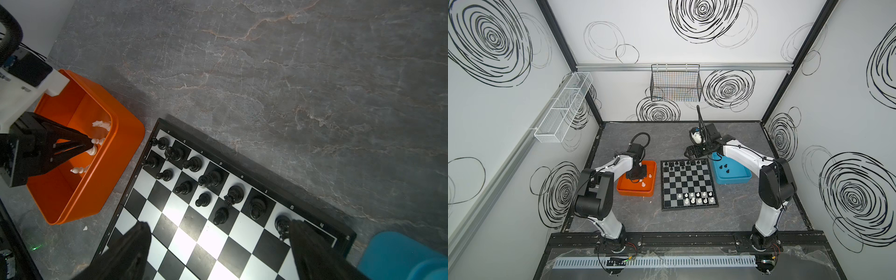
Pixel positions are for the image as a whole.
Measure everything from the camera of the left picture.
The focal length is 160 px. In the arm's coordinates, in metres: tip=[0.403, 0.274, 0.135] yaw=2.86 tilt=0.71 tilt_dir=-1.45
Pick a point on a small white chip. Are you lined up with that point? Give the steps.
Small white chip: at (85, 227)
Going straight down, the gripper lands at: (243, 199)
Gap right in the picture ≈ -0.295 m
Gap up in the picture ≈ -0.064 m
Picture right, in the arm's axes = (cos(yaw), sin(yaw)) = (cos(2.86), sin(2.86)) = (-0.961, 0.278)
Picture up, in the arm's axes = (-sin(yaw), cos(yaw)) = (-0.278, -0.961)
Move = gap right · picture right + gap up · picture up = -0.295 · (-0.961, 0.278) + (-0.064) · (-0.278, -0.961) = (0.301, -0.021) m
Goal = tip + move = (0.403, 0.274) + (0.301, -0.021) = (0.704, 0.253) m
Distance to move = √(0.301² + (-0.021)²) = 0.302 m
Lined up (within 0.02 m)? 0.302 ≥ 0.02, so no
